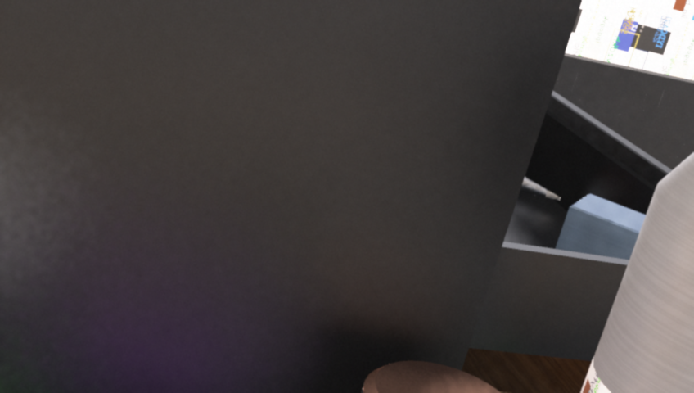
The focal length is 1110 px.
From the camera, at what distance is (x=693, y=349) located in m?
0.404

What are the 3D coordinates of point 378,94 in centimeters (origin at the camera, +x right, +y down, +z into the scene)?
(1.4, -4.4, 48.3)

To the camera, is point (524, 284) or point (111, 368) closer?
point (111, 368)

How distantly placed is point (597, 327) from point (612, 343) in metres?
0.158

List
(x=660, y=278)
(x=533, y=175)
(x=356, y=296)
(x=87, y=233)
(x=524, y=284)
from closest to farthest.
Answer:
(x=660, y=278), (x=87, y=233), (x=356, y=296), (x=524, y=284), (x=533, y=175)

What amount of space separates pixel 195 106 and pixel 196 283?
8.2 cm

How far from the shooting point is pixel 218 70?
1.508ft

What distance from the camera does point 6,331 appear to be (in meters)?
0.478

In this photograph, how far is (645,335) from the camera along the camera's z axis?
0.418 meters

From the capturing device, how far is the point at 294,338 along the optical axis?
20.37 inches

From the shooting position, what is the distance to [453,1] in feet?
1.561

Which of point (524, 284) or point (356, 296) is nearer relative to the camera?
point (356, 296)

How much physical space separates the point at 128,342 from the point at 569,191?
450mm

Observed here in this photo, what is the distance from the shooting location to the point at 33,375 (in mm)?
489

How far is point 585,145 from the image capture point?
838 millimetres

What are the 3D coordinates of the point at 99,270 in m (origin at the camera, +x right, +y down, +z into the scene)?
(-0.107, 0.032, 0.479)

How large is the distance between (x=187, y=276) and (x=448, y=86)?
0.143 m

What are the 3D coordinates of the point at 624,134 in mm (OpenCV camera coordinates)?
(295, -66, 1180)

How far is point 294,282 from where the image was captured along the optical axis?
50.6 cm

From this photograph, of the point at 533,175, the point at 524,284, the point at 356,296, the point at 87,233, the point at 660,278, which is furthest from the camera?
the point at 533,175

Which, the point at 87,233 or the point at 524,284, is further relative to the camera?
the point at 524,284

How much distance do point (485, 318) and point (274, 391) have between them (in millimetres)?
118

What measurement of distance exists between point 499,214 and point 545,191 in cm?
33.1
